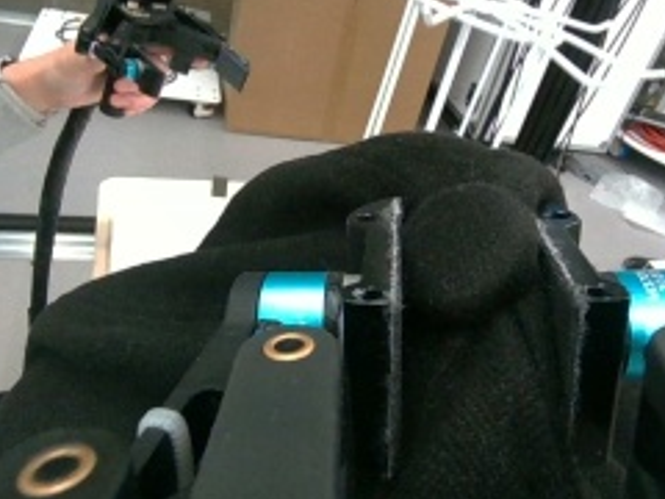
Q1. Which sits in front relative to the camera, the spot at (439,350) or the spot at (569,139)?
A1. The spot at (439,350).

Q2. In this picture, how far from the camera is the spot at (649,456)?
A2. Approximately 66 mm.

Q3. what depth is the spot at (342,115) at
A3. Approximately 2255 mm.

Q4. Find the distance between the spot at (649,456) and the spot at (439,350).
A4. Approximately 33 mm.

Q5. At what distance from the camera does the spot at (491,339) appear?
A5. Approximately 88 mm.

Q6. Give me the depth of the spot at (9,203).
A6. Approximately 1677 mm.

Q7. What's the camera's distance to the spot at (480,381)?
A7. Approximately 84 mm.

